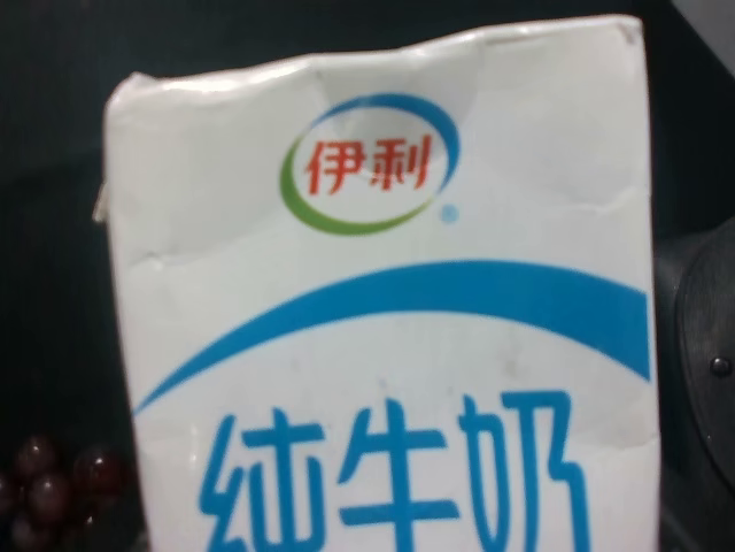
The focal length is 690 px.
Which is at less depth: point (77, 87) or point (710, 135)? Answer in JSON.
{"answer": "point (77, 87)"}

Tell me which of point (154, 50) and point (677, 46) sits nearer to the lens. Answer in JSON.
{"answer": "point (154, 50)"}

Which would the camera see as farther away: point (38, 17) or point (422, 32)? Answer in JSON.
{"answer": "point (422, 32)"}

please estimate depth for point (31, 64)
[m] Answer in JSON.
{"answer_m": 0.347}

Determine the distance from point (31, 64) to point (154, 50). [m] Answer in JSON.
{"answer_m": 0.060}

